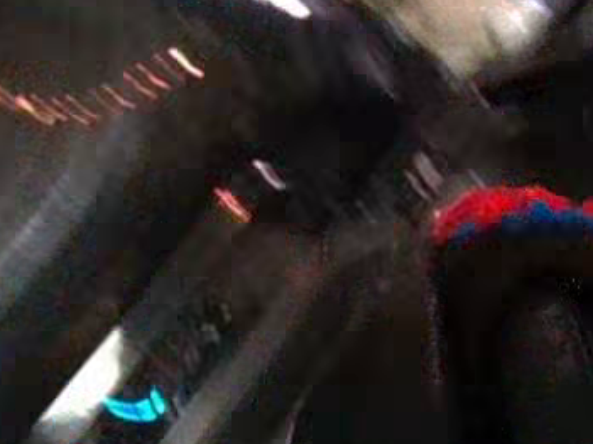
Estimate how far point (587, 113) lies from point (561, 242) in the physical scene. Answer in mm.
328 millimetres
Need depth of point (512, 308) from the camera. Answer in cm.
6.8 centimetres
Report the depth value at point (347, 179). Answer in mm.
421 millimetres
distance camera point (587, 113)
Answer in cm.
36.4 centimetres
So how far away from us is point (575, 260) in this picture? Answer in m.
0.070 metres
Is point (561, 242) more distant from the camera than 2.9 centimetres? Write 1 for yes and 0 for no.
1
